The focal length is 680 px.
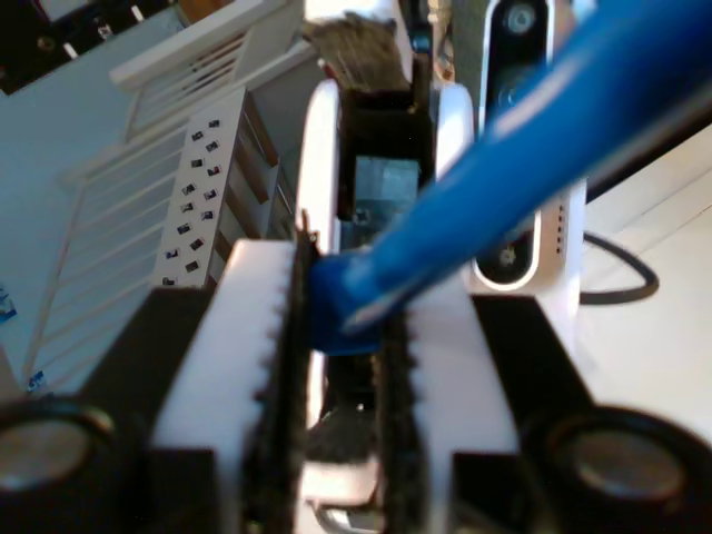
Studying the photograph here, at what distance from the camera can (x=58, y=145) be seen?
122.49 inches

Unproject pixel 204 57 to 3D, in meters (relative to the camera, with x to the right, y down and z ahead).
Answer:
(-0.732, -0.949, 3.119)

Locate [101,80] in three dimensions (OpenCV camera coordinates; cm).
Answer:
(-118.7, -83.3, 309.0)

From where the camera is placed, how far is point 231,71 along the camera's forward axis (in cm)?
321.1

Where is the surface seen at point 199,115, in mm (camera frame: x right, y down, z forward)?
(-785, -715, 3253)

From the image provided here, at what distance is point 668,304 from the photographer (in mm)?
1613

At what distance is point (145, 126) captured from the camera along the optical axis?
10.488 feet

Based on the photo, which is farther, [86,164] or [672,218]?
[86,164]

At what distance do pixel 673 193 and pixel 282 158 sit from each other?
2.594 m

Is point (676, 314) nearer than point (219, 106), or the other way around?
point (676, 314)

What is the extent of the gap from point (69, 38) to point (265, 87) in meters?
3.108

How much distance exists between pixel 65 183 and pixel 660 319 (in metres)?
2.660

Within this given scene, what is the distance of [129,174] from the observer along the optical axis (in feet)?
10.593

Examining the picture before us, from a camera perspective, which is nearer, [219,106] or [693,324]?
[693,324]

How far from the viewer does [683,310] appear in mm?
1600

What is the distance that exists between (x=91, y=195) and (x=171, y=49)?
2.600 feet

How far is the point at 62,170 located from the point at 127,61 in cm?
58.4

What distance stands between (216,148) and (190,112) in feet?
0.696

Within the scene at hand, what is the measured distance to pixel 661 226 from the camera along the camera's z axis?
5.557 ft

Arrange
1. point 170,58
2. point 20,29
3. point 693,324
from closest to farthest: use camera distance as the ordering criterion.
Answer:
point 20,29 < point 693,324 < point 170,58

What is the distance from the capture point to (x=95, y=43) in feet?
1.391

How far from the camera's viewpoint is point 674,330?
5.190 ft

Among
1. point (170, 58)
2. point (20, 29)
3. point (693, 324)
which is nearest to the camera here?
point (20, 29)
